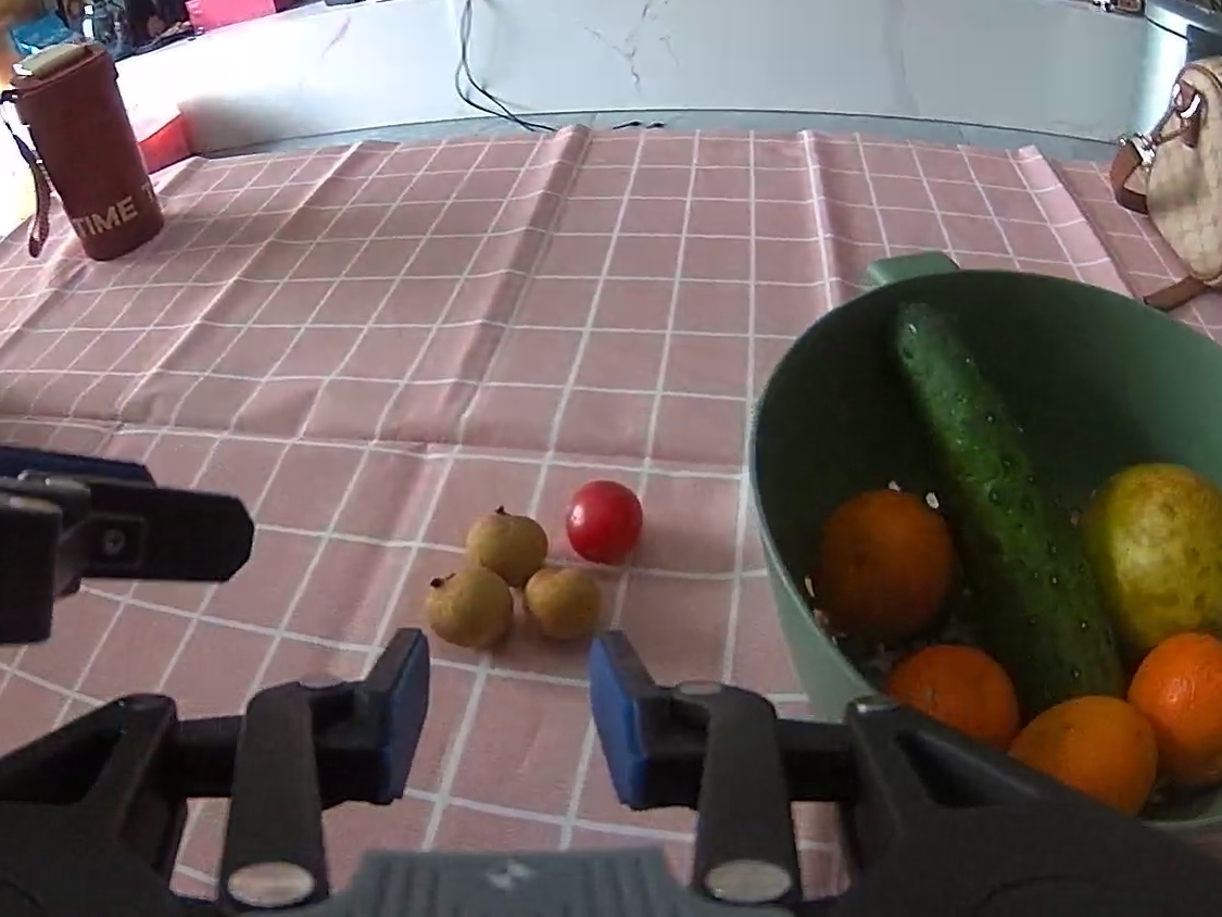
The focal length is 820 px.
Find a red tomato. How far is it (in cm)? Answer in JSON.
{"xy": [604, 520], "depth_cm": 27.4}
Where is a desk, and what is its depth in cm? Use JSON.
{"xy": [417, 290], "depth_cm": 43.9}
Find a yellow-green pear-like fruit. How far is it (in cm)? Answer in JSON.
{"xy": [1172, 556], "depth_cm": 17.6}
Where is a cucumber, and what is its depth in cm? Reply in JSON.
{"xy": [1004, 518], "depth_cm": 20.3}
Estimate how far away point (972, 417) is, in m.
0.212
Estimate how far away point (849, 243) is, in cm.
41.3
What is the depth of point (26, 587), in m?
0.090
